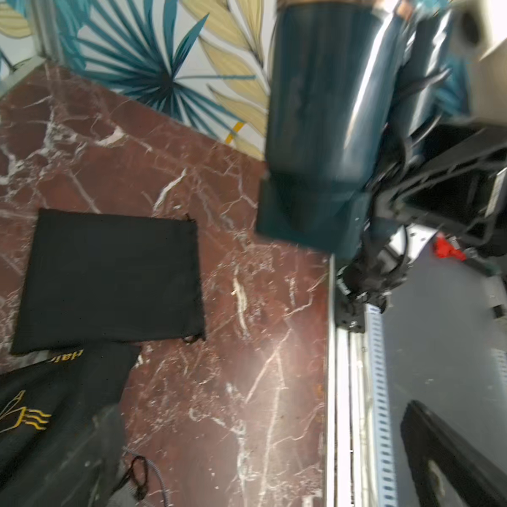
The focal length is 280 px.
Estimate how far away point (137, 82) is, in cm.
68.1
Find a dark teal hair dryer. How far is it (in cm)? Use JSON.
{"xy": [341, 41], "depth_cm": 12.6}
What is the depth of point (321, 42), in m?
0.128
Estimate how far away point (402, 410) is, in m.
0.536
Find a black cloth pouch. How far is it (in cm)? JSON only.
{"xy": [113, 284], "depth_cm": 44.6}
